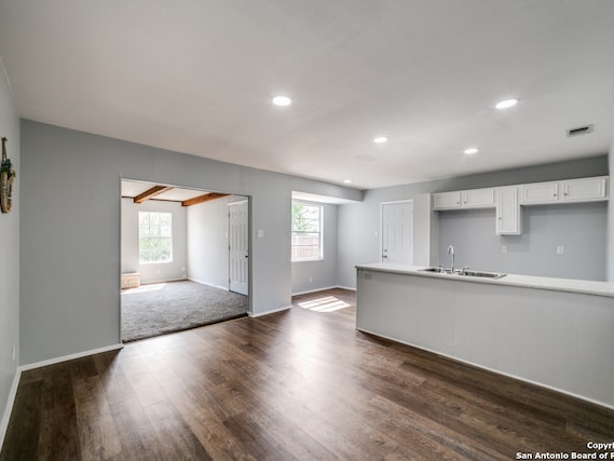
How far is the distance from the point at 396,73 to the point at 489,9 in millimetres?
663

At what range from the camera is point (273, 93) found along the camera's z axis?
2.36 meters

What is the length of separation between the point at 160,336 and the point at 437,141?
4426 mm

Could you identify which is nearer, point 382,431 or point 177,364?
point 382,431

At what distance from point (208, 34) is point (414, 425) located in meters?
2.91

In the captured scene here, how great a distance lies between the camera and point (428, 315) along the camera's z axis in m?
3.42

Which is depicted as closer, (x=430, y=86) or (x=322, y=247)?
(x=430, y=86)

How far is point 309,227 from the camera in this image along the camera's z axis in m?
7.22

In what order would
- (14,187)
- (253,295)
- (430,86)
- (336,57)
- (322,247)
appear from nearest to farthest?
1. (336,57)
2. (430,86)
3. (14,187)
4. (253,295)
5. (322,247)

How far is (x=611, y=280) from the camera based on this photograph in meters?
3.55

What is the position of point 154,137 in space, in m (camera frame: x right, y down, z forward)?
(-1.81, -1.11, 3.49)

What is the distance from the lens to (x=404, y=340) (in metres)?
3.64

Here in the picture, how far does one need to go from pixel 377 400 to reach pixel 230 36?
2.85 meters

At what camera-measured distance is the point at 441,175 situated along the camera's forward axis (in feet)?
17.9

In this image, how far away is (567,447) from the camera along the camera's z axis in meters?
1.87

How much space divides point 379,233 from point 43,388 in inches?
236

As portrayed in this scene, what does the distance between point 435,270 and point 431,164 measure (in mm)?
1858

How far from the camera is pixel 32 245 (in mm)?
3039

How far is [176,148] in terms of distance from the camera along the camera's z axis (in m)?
3.91

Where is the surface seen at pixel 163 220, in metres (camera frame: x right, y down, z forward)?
(-4.22, -0.28, 8.61)

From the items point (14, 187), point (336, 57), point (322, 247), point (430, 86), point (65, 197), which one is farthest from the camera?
point (322, 247)

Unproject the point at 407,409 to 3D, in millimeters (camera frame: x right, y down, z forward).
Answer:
(798, 1419, 2288)

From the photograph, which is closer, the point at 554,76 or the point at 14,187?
the point at 554,76
